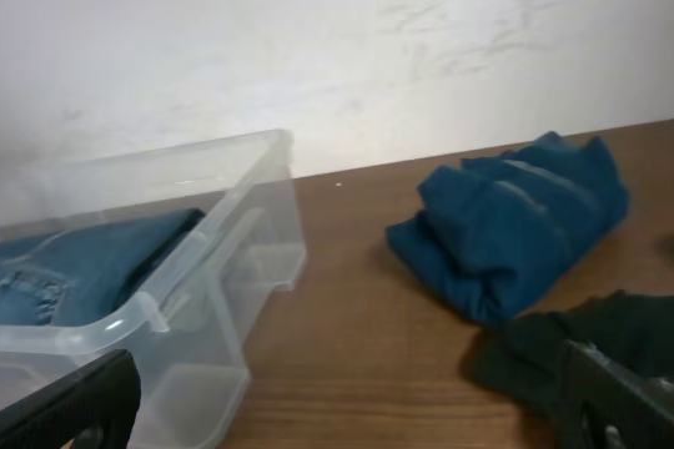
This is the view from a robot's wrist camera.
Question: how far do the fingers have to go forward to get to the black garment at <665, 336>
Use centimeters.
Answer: 10.9

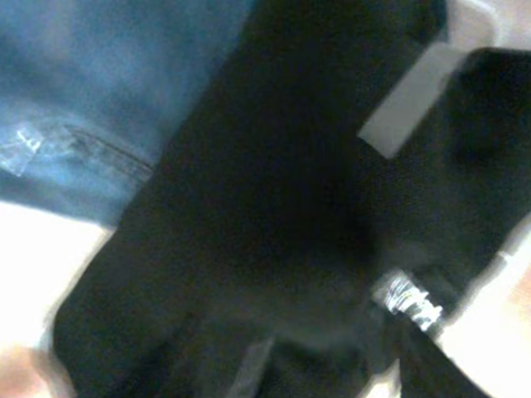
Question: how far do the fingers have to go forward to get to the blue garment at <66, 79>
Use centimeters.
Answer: 10.9

